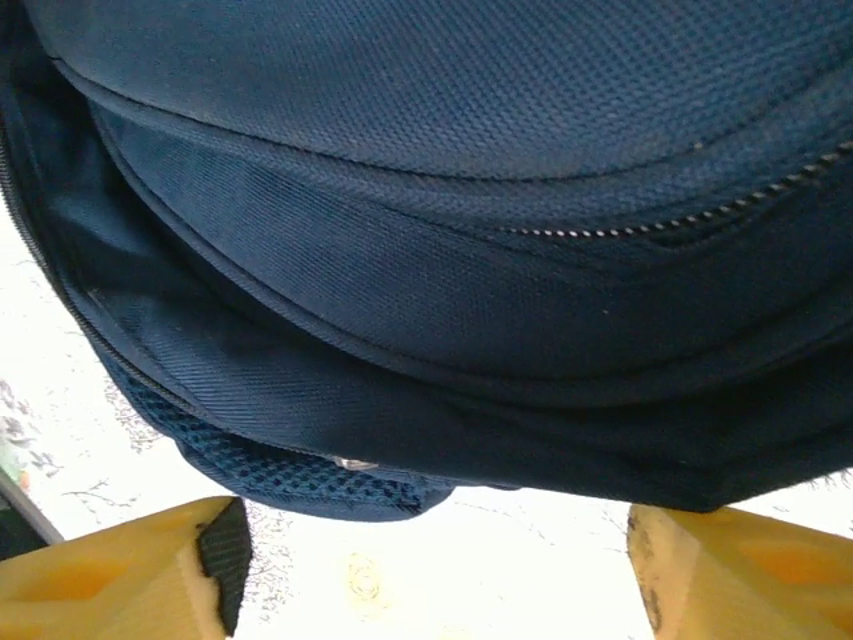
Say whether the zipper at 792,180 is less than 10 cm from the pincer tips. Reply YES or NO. YES
